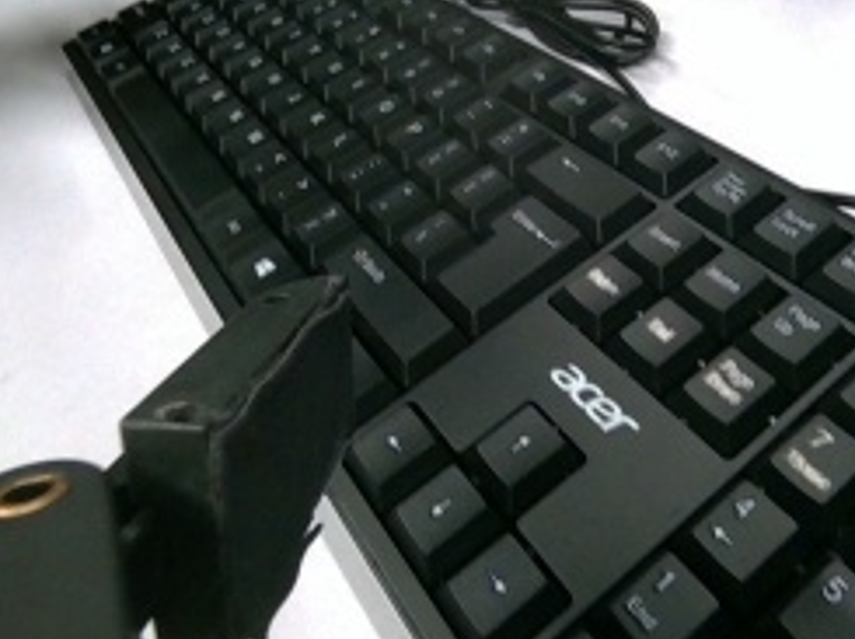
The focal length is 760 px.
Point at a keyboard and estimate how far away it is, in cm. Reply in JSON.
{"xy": [633, 511], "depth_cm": 13.8}
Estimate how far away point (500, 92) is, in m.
0.24
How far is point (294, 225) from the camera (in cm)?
21.0
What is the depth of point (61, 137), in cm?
31.1
